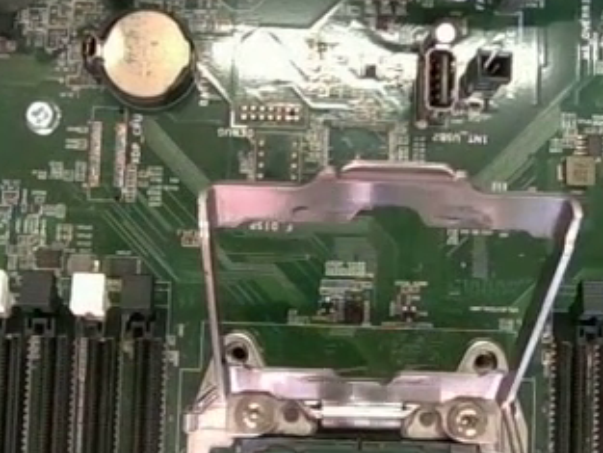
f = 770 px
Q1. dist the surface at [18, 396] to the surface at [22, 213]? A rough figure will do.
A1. The distance of the surface at [18, 396] from the surface at [22, 213] is about 41 mm.

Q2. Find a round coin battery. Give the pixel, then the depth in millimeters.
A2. [145, 51], 172 mm

